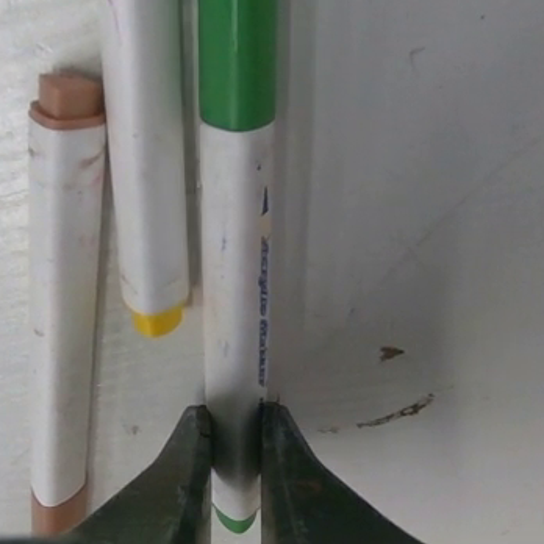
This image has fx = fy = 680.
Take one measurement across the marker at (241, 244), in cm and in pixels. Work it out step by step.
Real span ≈ 1.2 cm
Opposite edges: (202, 244), (269, 244)
Span in the image = 269 − 202 = 67 px
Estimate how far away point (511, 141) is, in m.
0.119
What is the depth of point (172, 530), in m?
0.078
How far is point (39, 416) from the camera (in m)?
0.144
